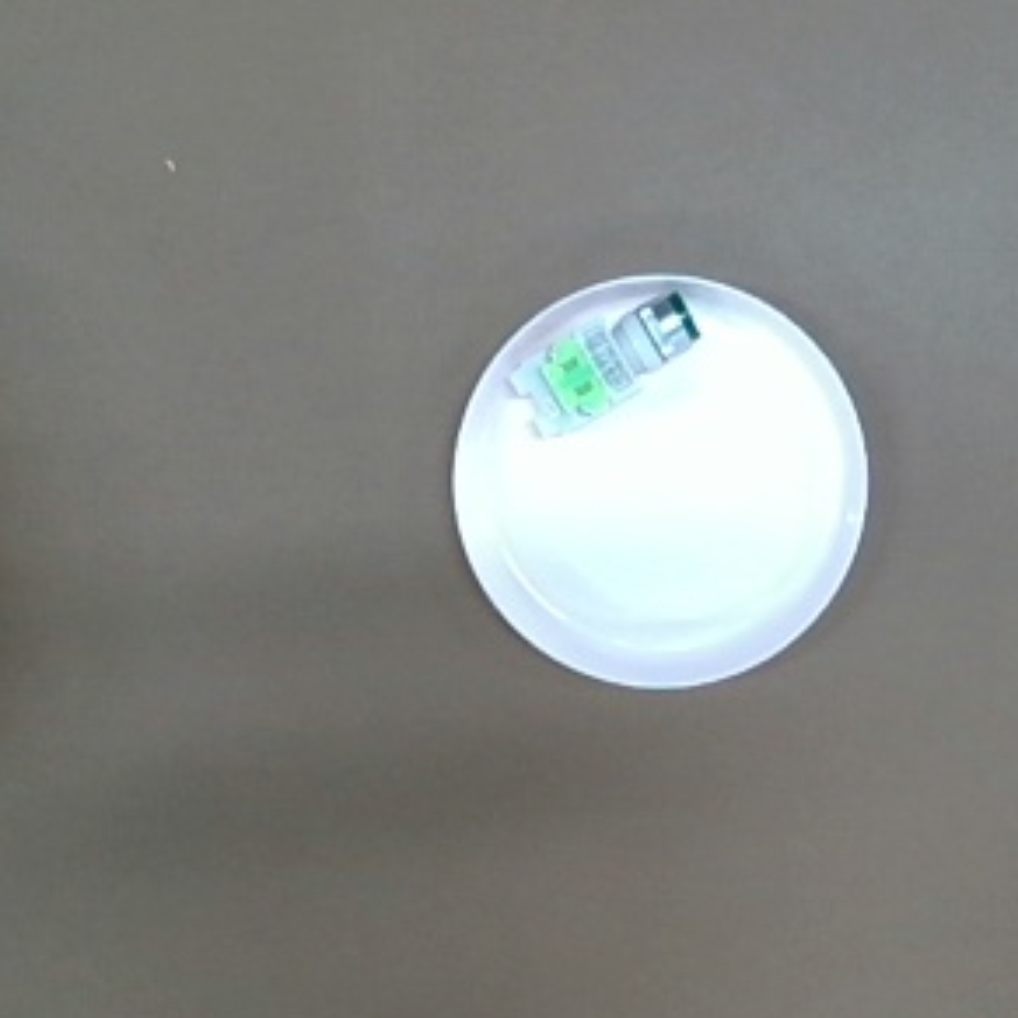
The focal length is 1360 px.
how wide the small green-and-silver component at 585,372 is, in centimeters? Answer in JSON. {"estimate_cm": 3.6}
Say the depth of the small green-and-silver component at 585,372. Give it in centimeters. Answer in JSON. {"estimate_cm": 58.5}
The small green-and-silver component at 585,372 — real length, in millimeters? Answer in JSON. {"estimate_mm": 78}
